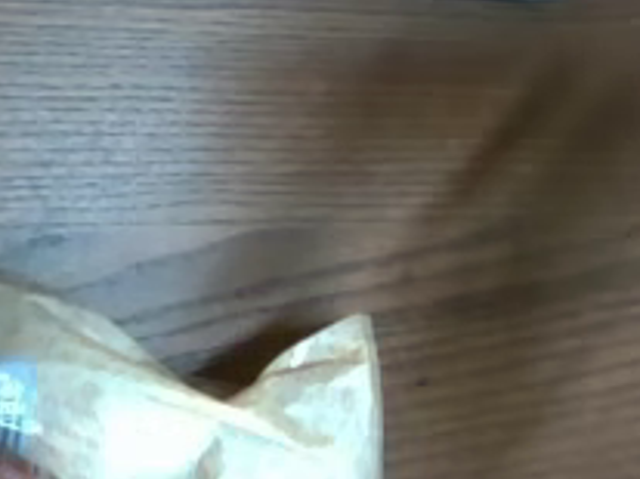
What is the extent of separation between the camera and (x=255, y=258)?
0.39 m

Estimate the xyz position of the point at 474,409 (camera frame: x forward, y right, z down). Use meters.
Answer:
(0.424, 0.061, 0.070)

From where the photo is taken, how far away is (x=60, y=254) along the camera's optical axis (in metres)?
0.35

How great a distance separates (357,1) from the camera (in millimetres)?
405

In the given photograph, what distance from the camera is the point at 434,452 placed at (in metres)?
0.42

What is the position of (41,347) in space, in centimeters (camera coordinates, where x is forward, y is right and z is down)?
(30.5, -8.7, 3.4)

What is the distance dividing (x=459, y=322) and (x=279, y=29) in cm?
13.8

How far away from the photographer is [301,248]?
1.292 feet

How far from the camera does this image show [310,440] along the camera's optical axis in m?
0.34

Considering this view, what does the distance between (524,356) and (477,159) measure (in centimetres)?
8.4

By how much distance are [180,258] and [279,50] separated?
0.289 ft

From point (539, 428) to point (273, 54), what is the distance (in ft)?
0.63

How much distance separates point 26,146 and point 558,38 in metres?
0.23

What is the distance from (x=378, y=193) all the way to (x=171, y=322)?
98mm

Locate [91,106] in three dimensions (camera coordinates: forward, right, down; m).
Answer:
(0.361, -0.084, -0.048)

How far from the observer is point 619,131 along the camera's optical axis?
453mm

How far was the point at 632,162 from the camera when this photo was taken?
456mm

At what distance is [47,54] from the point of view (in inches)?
13.95
